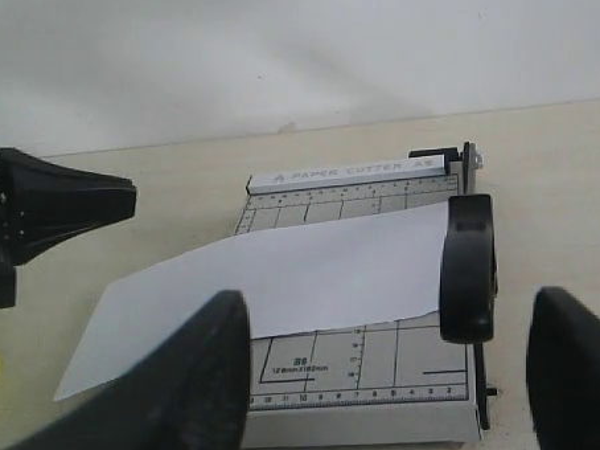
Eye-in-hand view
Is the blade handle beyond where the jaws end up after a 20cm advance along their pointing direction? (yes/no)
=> no
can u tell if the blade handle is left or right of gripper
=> right
